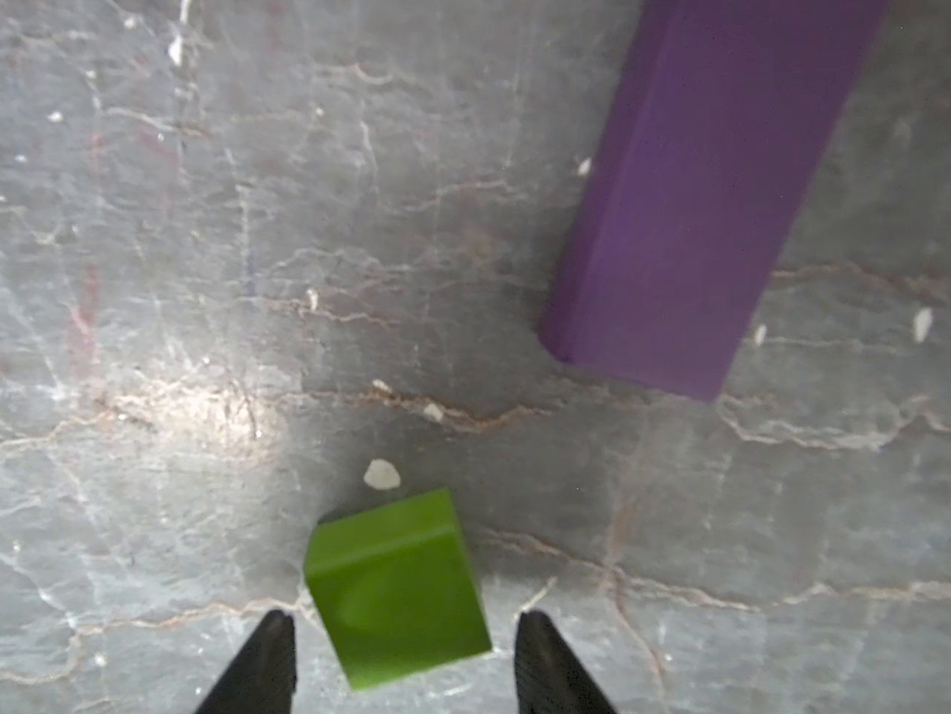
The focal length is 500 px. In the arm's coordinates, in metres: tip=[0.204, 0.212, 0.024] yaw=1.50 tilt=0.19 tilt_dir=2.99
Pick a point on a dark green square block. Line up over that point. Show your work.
Dark green square block: at (387, 559)
Where the gripper would land: (419, 624)
Gap right in the picture ≈ -0.006 m
Gap up in the picture ≈ 0.014 m
Picture right, in the arm's axes = (cos(yaw), sin(yaw)) = (cos(1.50), sin(1.50)) = (0.071, 0.997)
Picture up, in the arm's axes = (-sin(yaw), cos(yaw)) = (-0.997, 0.071)
Move = gap right × picture right + gap up × picture up = -0.006 × (0.071, 0.997) + 0.014 × (-0.997, 0.071) = (-0.014, -0.005) m
Goal = tip + move = (0.204, 0.212) + (-0.014, -0.005) = (0.190, 0.207) m
Distance to move = √((-0.014)² + (-0.005)²) = 0.015 m
Lined up already (within 0.02 m)? 0.015 < 0.02, so yes
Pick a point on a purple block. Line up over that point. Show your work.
Purple block: at (760, 21)
Where the gripper would land: (419, 624)
Gap right in the picture ≈ 0.046 m
Gap up in the picture ≈ 0.098 m
Picture right, in the arm's axes = (cos(yaw), sin(yaw)) = (cos(1.50), sin(1.50)) = (0.071, 0.997)
Picture up, in the arm's axes = (-sin(yaw), cos(yaw)) = (-0.997, 0.071)
Move = gap right × picture right + gap up × picture up = 0.046 × (0.071, 0.997) + 0.098 × (-0.997, 0.071) = (-0.094, 0.053) m
Goal = tip + move = (0.204, 0.212) + (-0.094, 0.053) = (0.110, 0.265) m
Distance to move = √((-0.094)² + 0.053²) = 0.108 m
Lined up already (within 0.02 m)? 0.108 ≥ 0.02, so no
